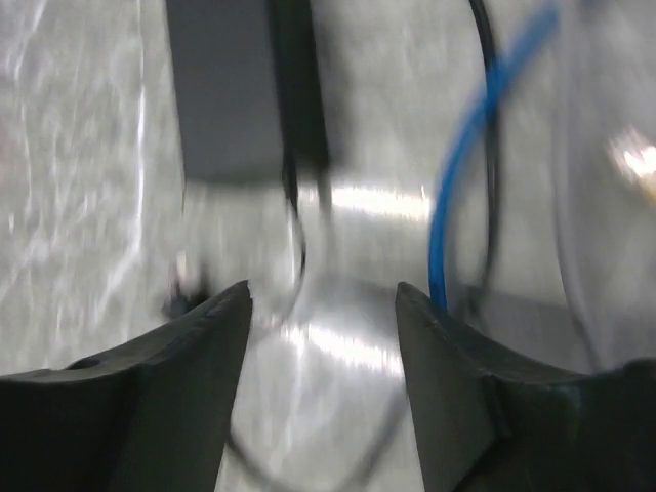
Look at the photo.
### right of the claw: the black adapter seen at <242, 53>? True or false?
false

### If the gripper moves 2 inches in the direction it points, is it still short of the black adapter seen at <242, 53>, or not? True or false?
true

